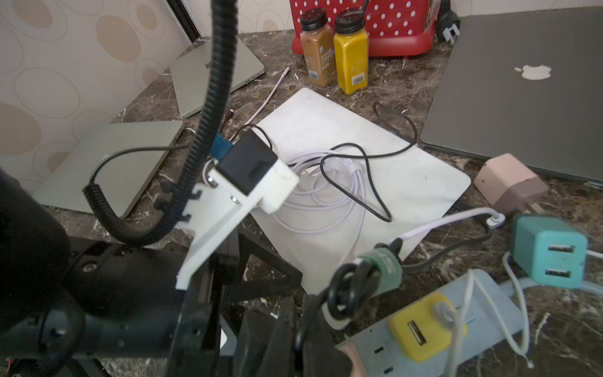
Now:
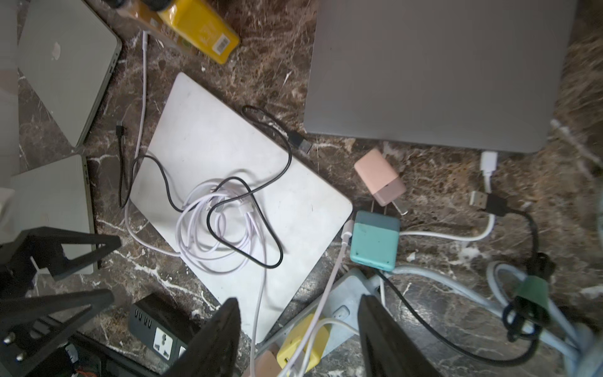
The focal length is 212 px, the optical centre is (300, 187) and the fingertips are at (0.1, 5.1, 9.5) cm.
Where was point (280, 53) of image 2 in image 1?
[399, 98]
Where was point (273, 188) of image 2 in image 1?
[382, 161]
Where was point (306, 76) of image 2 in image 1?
[421, 114]
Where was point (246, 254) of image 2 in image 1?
[353, 196]
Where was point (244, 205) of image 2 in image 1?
[355, 165]
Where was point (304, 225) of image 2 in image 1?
[415, 191]
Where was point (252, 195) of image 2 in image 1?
[365, 159]
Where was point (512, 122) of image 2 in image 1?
out of view
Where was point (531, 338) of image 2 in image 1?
out of view
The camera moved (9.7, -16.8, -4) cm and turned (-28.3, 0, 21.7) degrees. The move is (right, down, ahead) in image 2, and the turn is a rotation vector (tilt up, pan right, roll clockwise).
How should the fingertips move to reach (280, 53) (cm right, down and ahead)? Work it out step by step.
In image 1: (399, 98)
Lens distortion: small
Corrected for the turn = (399, 98) rotated by (28.3, 0, -21.7) degrees = (364, -131)
Parallax in y = -131 - 53 = -184 px
Pixels from centre = -131 - 187 = -318 px
Depth = (focal length · move down - pixels from centre · move ahead) / parallax = (212 · (-16.8) - (-318) · (-4)) / (-184) = (-3561.6 - 1272) / (-184) = -4833.6 / (-184) = 26.3 cm
Right of the camera ≈ -2.5 cm
Down from the camera ≈ -15.5 cm
Offset = (right, down, depth) - fingertips = (-2.5, -15.5, 26.3) - (0.1, 5.1, 9.5) = (-2.6, -20.6, 16.8) cm
Would the fingertips close on that exact spot? no
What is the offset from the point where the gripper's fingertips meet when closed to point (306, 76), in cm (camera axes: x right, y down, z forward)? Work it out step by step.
In image 1: (421, 114)
Lens distortion: small
Corrected for the turn = (421, 114) rotated by (28.3, 0, -21.7) degrees = (401, -112)
Parallax in y = -112 - 76 = -188 px
Pixels from centre = -112 - 187 = -299 px
Depth = (focal length · move down - pixels from centre · move ahead) / parallax = (212 · (-16.8) - (-299) · (-4)) / (-188) = (-3561.6 - 1196) / (-188) = -4757.6 / (-188) = 25.3 cm
Right of the camera ≈ 0.7 cm
Down from the camera ≈ -12.3 cm
Offset = (right, down, depth) - fingertips = (0.7, -12.3, 25.3) - (0.1, 5.1, 9.5) = (0.6, -17.4, 15.8) cm
Would the fingertips close on that exact spot? no
